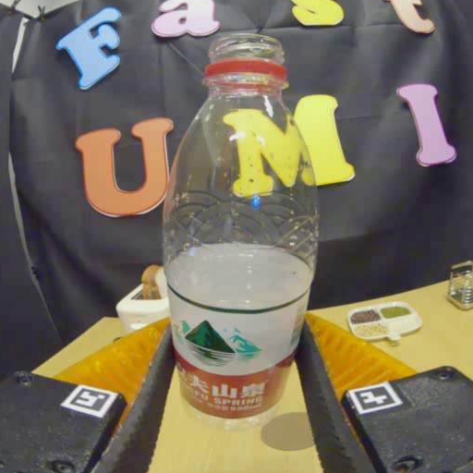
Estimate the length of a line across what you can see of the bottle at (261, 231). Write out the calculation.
Actual span ≈ 5.6 cm
Endpoints: (163, 231), (317, 231)
Span in pixels = 317 - 163 = 154 px
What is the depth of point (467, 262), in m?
0.562
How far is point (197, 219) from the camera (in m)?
0.100
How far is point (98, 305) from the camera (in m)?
0.856
